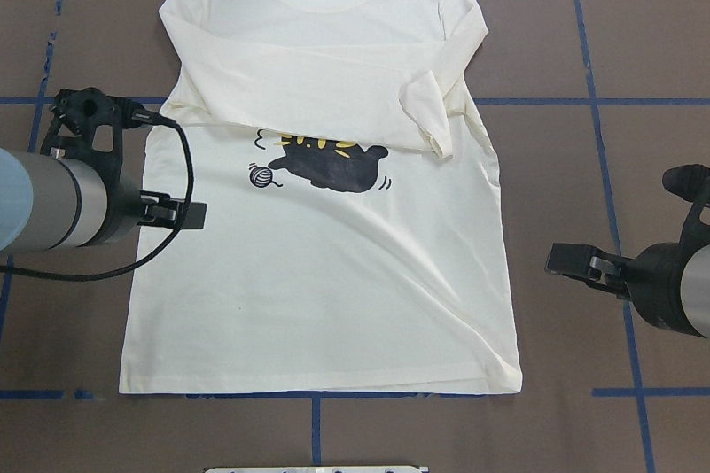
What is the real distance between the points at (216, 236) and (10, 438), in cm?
33.7
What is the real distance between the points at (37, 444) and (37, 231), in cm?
43.0
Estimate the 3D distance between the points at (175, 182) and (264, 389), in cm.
29.9
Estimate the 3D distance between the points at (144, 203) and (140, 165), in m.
0.297
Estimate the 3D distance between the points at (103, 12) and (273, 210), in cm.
41.2
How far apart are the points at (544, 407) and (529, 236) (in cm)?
21.5
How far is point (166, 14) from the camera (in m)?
0.924
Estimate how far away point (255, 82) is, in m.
0.899
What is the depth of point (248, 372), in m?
0.764
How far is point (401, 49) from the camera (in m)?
0.928
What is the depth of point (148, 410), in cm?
74.7
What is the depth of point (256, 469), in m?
0.716
